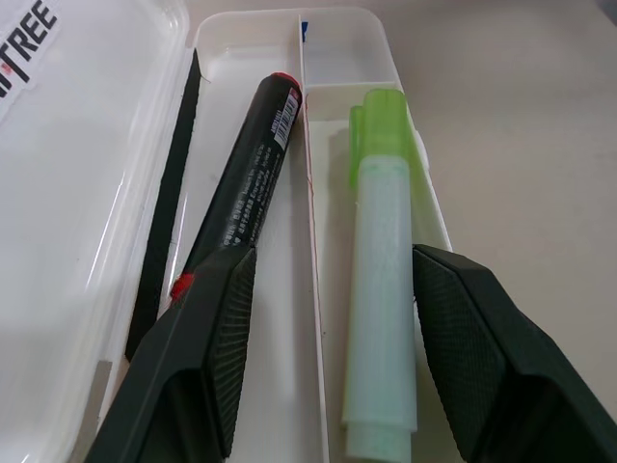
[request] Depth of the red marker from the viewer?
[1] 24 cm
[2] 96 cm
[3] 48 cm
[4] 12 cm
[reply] [4] 12 cm
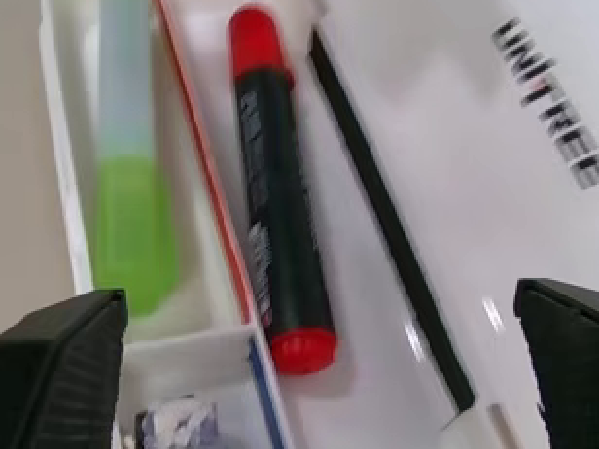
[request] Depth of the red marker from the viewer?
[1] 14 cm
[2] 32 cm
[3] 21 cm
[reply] [3] 21 cm
